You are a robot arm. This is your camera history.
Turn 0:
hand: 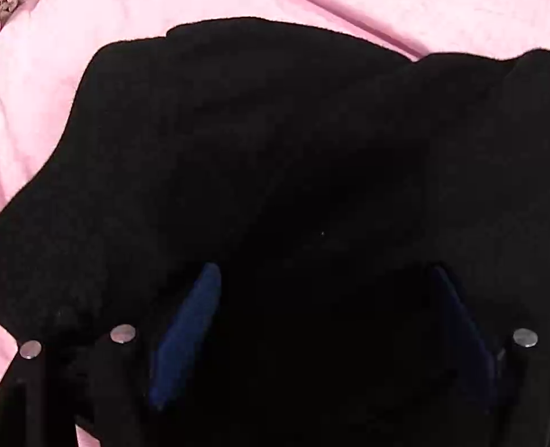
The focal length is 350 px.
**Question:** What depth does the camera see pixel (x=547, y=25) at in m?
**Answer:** approximately 0.188 m

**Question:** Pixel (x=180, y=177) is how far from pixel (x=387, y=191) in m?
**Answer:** approximately 0.075 m

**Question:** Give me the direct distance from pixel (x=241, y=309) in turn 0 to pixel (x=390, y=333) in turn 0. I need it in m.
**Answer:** approximately 0.051 m

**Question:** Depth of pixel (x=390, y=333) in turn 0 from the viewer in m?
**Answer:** approximately 0.108 m

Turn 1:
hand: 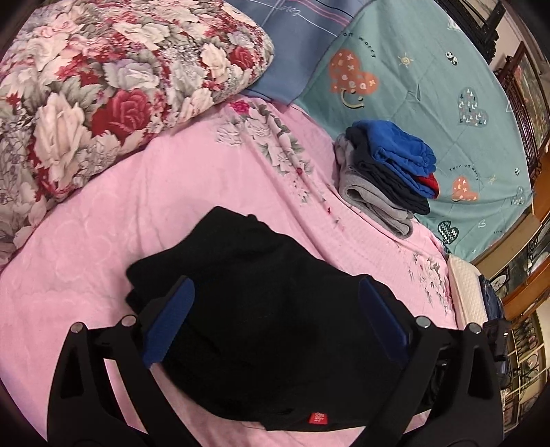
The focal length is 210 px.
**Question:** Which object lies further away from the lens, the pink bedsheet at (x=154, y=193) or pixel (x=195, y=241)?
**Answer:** the pink bedsheet at (x=154, y=193)

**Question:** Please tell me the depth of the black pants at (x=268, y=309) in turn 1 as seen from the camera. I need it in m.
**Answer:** approximately 0.169 m

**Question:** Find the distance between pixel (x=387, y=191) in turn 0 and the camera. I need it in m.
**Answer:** approximately 0.120 m

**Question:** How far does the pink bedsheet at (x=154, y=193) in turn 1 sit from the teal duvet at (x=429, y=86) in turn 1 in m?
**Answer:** approximately 0.739 m

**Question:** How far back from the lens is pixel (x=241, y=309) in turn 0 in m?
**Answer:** approximately 0.119 m

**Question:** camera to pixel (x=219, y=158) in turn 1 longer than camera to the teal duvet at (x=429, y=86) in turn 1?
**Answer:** no

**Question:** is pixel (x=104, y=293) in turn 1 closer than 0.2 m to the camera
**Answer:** yes

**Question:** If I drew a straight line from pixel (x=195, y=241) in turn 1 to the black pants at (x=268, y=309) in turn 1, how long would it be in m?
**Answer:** approximately 0.087 m

